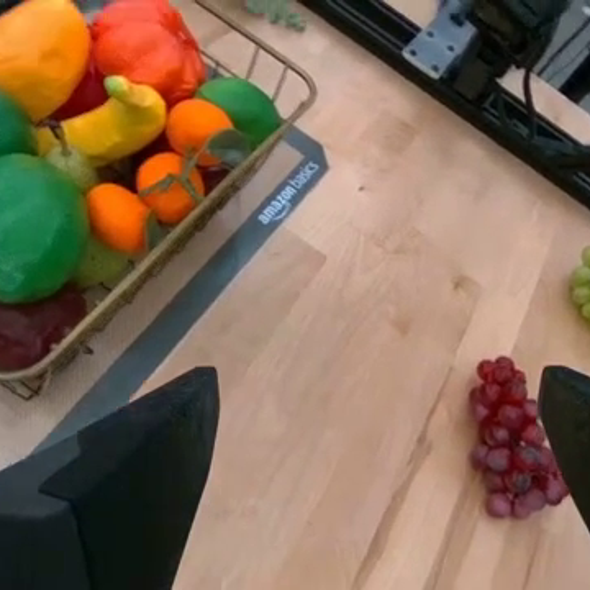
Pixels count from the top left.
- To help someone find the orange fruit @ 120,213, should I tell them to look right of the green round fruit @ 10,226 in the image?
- yes
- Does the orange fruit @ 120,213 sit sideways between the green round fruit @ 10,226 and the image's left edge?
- no
